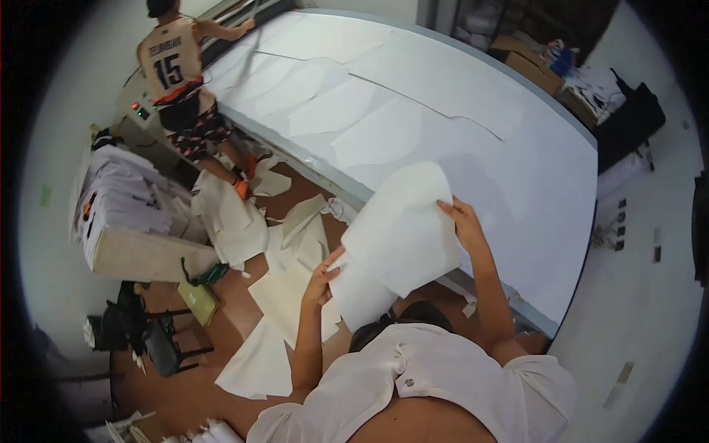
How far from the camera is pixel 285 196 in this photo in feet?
5.00

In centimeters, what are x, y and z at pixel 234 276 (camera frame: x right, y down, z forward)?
(-96.6, 34.9, 144.6)

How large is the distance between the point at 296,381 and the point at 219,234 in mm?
1402

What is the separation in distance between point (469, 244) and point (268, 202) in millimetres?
1440

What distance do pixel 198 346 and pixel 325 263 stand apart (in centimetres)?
197.9

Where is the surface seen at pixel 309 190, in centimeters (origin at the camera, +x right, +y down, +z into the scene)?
(-38.7, -27.1, 153.0)

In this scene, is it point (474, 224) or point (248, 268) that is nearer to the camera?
point (474, 224)

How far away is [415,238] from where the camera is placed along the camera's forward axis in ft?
1.43

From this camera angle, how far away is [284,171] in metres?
1.54

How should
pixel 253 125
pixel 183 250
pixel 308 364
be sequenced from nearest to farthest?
1. pixel 308 364
2. pixel 253 125
3. pixel 183 250

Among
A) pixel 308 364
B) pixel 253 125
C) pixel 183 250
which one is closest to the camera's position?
pixel 308 364

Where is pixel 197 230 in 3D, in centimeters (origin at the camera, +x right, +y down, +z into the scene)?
(-129.1, 1.2, 138.9)

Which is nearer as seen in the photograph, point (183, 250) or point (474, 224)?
point (474, 224)

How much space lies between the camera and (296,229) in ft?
4.62

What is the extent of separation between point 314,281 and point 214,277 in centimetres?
144.5

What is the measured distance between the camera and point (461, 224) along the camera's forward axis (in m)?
0.41

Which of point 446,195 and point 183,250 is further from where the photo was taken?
point 183,250

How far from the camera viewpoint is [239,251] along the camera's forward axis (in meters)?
1.41

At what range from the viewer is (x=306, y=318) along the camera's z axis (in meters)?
0.46

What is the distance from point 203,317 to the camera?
1.37 meters

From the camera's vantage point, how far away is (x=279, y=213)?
1.50 m

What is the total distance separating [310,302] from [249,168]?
1488 millimetres

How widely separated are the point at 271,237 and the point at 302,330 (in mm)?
1147
